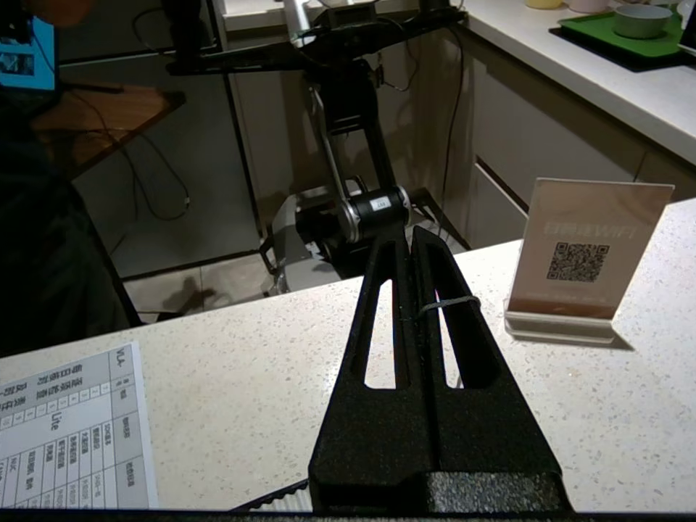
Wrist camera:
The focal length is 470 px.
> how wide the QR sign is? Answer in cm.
4.4
